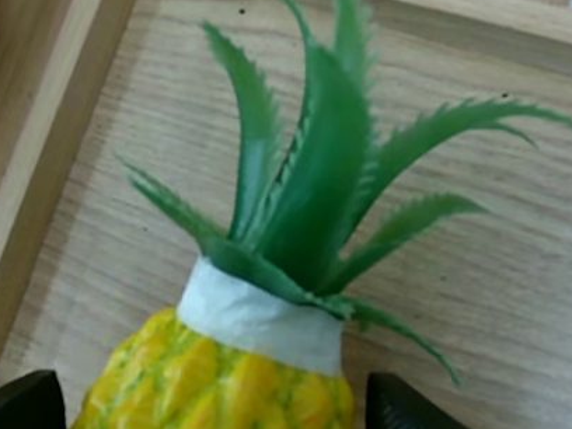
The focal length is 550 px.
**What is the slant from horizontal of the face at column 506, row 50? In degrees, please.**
80°.

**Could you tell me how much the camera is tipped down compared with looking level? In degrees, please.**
76°.

